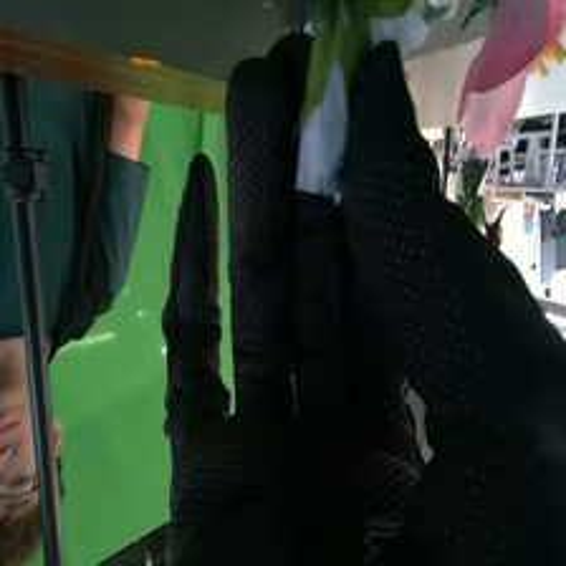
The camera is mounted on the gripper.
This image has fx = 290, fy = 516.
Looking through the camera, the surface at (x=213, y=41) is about 0.21 m away.
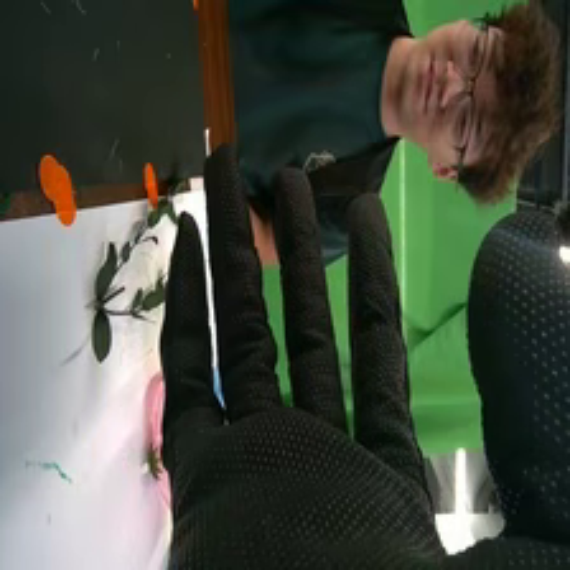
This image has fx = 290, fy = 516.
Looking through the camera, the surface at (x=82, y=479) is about 0.16 m away.
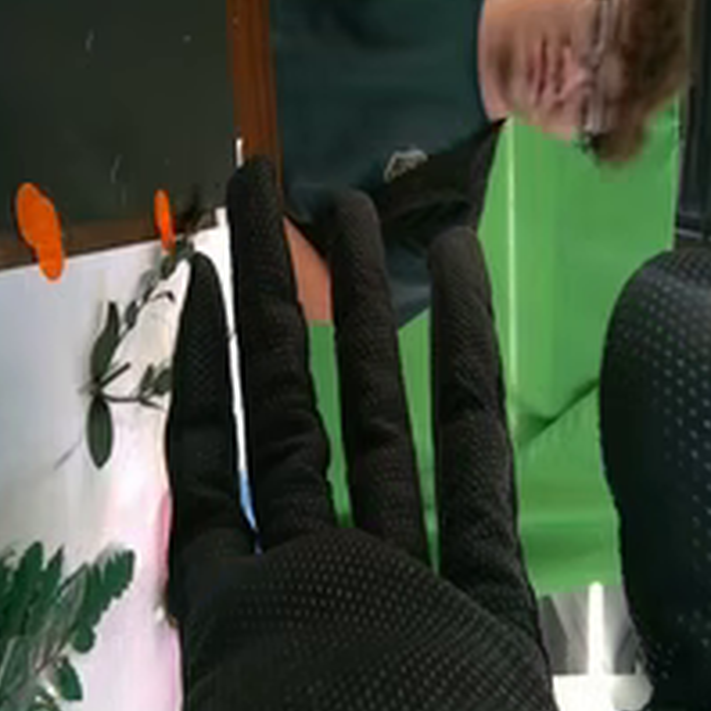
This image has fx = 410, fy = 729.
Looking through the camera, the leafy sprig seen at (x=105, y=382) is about 0.18 m away.
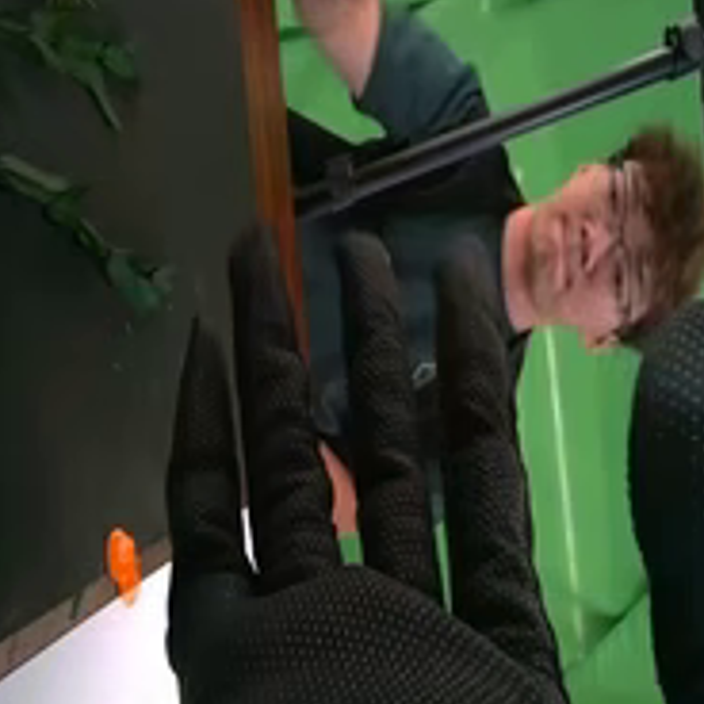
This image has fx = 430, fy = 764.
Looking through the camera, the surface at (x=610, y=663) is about 1.26 m away.
